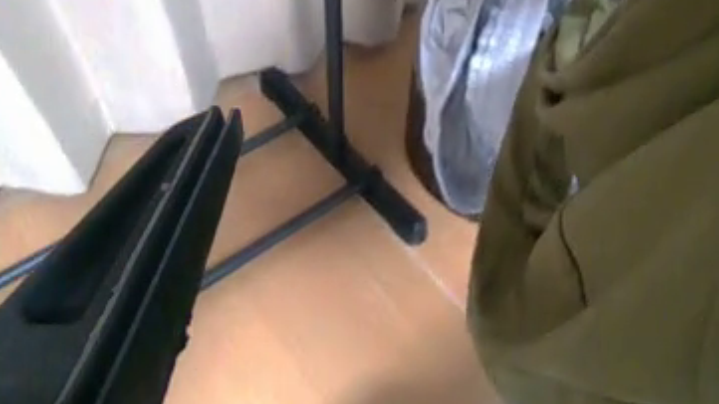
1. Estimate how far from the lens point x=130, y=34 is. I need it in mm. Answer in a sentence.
It's about 872 mm away.
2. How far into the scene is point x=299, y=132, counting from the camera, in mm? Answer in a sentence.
It's about 1080 mm away.
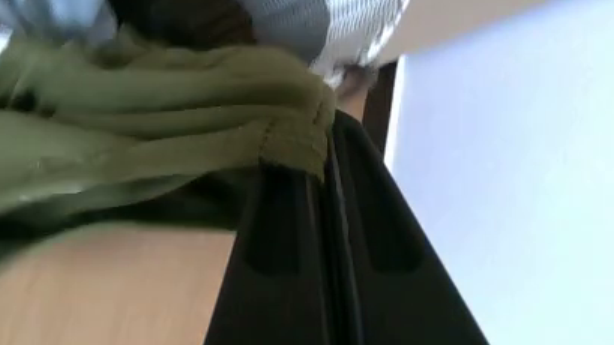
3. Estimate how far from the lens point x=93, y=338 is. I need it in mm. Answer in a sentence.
It's about 782 mm away.
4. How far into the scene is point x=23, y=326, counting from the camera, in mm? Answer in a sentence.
It's about 716 mm away.
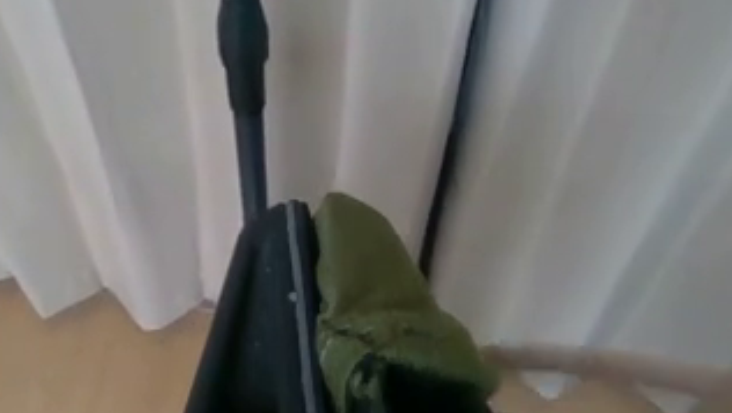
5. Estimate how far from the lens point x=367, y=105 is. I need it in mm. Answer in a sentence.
It's about 836 mm away.
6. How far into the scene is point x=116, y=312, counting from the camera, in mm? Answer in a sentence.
It's about 1287 mm away.
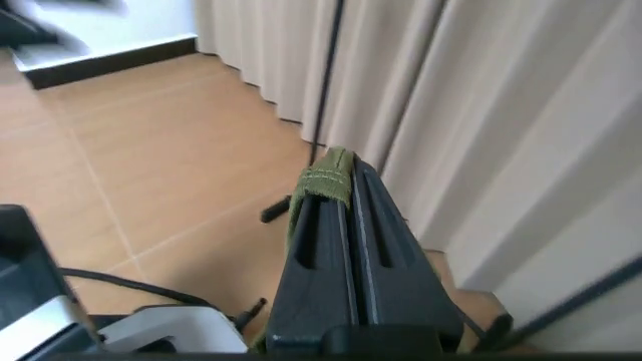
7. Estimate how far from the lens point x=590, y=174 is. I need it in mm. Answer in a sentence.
It's about 694 mm away.
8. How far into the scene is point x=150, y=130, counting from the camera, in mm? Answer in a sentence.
It's about 1337 mm away.
